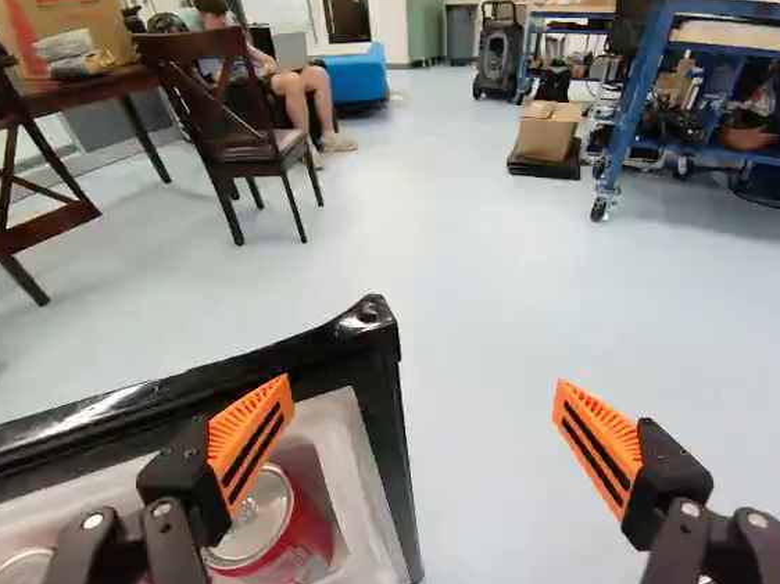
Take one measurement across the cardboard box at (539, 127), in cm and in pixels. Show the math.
Actual span: about 38.6 cm
Edge pixels: (519, 124), (574, 134)
Span in pixels = sqrt((574 - 519)^2 + (134 - 124)^2) = 56 px
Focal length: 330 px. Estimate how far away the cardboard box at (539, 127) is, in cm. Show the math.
Depth = focal length * actual span / span in pixels = 330 * 38.6 / 56 = 227.5 cm
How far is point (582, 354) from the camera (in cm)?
117.6
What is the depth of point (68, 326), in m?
1.333
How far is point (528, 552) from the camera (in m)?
0.758
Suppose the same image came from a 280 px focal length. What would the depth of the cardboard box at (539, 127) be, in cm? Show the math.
Depth = focal length * actual span / span in pixels = 280 * 38.6 / 56 = 193.0 cm
